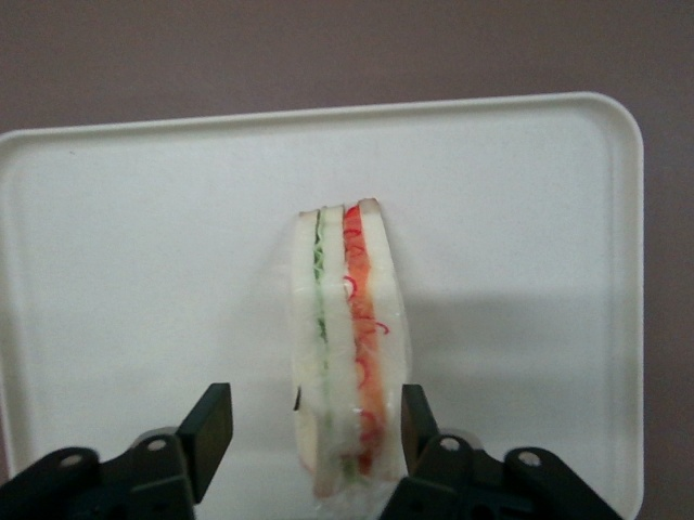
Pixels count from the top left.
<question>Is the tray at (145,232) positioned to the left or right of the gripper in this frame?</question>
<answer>Easy: left.</answer>
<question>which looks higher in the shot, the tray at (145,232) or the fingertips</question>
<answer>The tray at (145,232) is higher in the shot.</answer>
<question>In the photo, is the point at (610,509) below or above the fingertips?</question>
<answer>The point at (610,509) appears below the fingertips in the photo.</answer>
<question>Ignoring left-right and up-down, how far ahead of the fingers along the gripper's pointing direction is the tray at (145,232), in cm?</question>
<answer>9.2 cm ahead.</answer>
